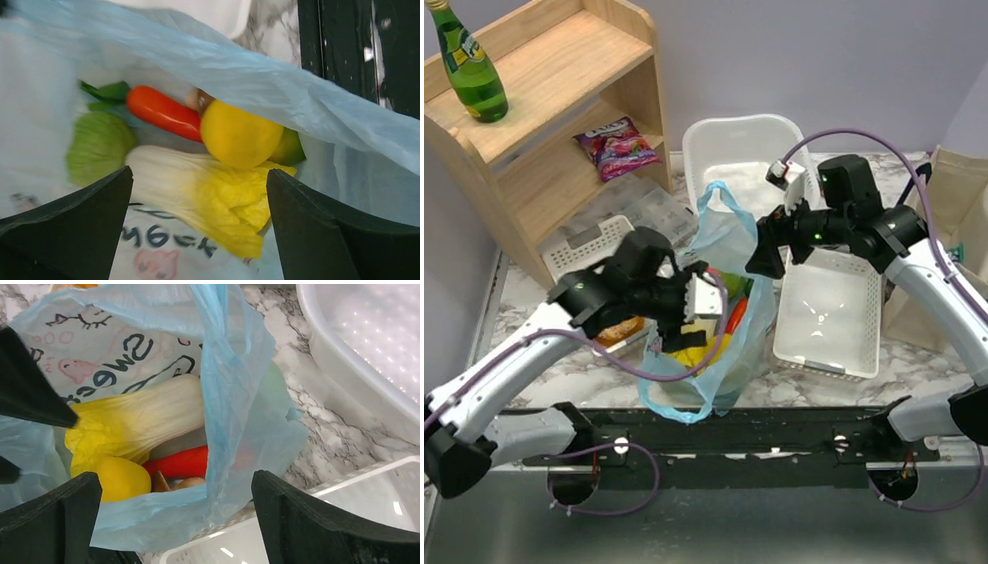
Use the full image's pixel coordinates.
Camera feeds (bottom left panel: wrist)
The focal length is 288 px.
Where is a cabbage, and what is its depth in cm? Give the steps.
Pixel: (142, 419)
Endpoints: (126, 394), (144, 461)
Span in the image = √((144 − 126)² + (461 − 394)²) = 69 px
Actual span ≈ 9.5 cm
Distance from the camera = focal length × actual span / span in the image = 288 × 9.5 / 69 = 39.7 cm
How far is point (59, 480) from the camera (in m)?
0.353
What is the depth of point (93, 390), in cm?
32.0
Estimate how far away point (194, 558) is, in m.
0.390
